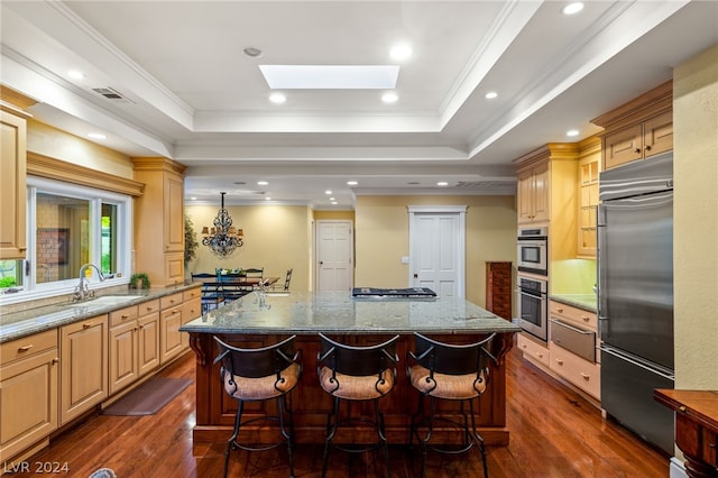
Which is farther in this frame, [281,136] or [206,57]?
[281,136]

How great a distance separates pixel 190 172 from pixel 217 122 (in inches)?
49.9

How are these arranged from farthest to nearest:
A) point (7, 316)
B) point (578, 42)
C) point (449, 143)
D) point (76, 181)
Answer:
point (449, 143) > point (76, 181) > point (7, 316) > point (578, 42)

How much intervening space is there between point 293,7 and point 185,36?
0.83m

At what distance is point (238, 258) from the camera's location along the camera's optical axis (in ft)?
28.1

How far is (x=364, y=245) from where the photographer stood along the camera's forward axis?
6367 mm

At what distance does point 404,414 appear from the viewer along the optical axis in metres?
2.56

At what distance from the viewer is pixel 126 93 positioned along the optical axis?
2.84 m

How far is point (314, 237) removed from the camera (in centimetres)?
963

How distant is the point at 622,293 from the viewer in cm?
264

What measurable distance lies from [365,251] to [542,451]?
168 inches

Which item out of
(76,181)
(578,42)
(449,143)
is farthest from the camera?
(449,143)

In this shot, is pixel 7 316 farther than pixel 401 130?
No

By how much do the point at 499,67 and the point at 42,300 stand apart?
4.11 meters

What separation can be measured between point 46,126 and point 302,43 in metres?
2.36

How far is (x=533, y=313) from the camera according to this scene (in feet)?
13.2

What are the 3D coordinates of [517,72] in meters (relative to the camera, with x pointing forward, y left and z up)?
(2.51, -1.13, 1.18)

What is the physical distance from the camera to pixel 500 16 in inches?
84.0

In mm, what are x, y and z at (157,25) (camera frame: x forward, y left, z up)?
(2273, 1293, 1372)

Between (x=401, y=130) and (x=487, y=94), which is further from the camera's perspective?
(x=401, y=130)

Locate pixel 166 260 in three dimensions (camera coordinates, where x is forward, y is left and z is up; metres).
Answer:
(4.34, 2.36, -0.27)

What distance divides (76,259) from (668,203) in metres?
5.07

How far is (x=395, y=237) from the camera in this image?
6.38 metres
